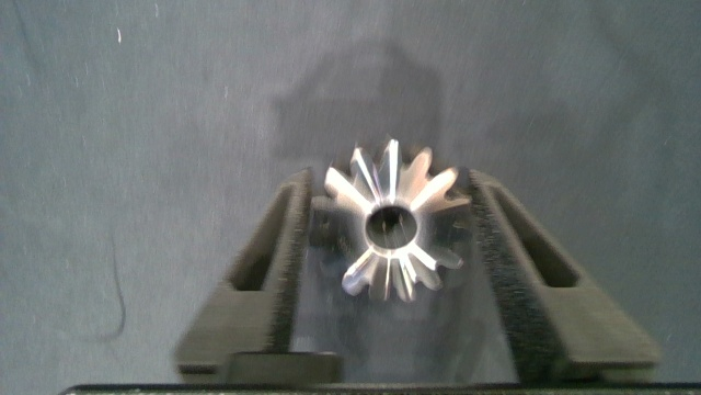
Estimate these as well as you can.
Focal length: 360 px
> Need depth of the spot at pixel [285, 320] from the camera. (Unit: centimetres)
7.7 centimetres.
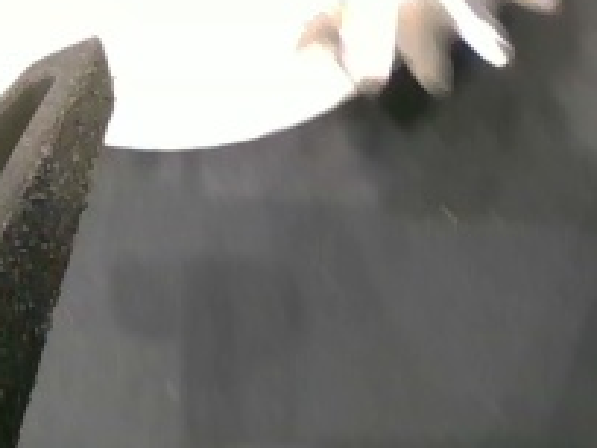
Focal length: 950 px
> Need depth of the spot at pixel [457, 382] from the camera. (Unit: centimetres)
18.6 centimetres.
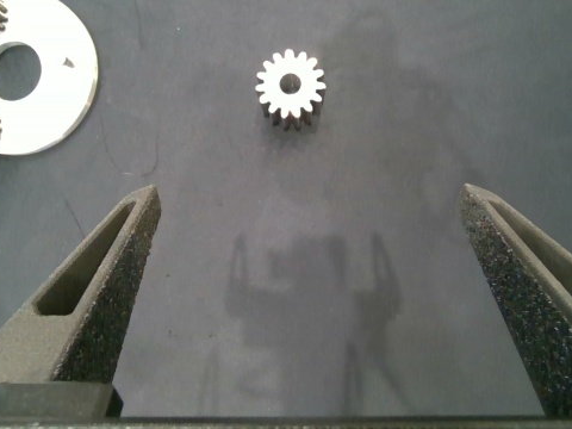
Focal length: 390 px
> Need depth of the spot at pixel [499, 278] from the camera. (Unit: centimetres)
10.4 centimetres.
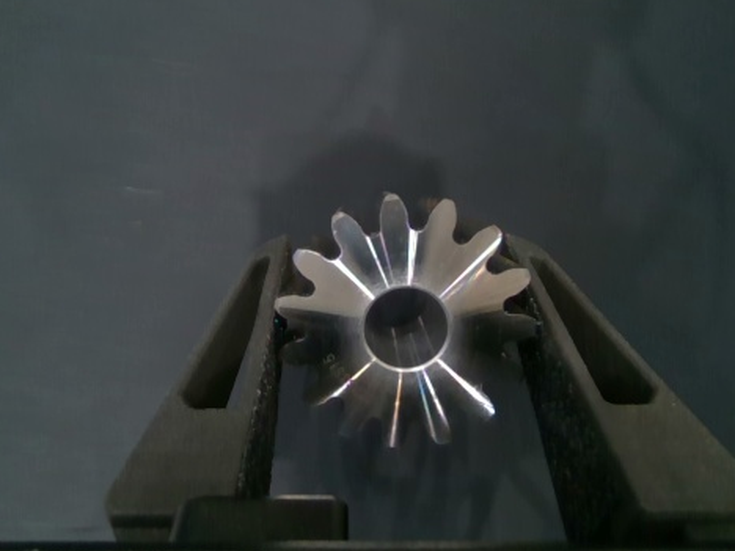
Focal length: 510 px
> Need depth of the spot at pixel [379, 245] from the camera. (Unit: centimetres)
9.8 centimetres.
